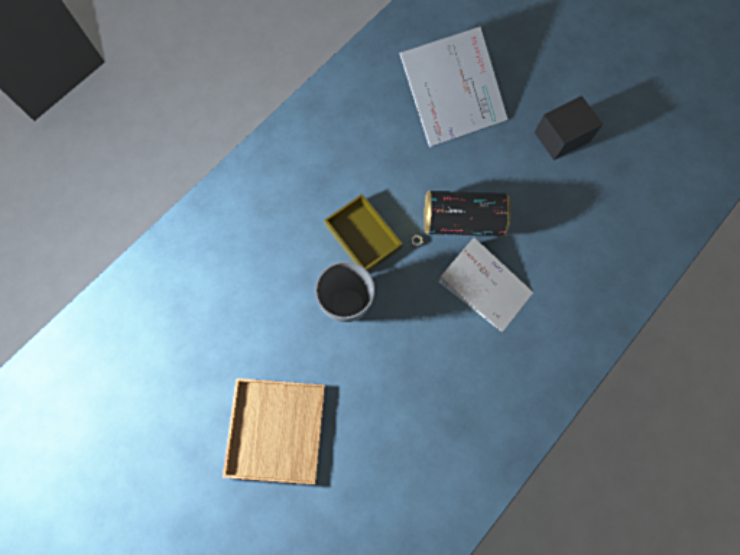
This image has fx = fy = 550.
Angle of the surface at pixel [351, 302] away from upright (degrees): 89°
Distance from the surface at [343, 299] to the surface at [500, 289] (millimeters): 237 millimeters
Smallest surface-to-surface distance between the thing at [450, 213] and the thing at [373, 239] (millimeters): 40 millimeters
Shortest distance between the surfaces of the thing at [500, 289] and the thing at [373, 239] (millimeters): 77 millimeters
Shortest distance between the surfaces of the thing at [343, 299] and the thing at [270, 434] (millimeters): 92 millimeters
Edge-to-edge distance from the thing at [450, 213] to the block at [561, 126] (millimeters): 122 millimeters
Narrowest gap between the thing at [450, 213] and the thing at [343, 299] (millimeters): 123 millimeters
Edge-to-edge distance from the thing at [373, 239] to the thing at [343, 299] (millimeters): 20 millimeters
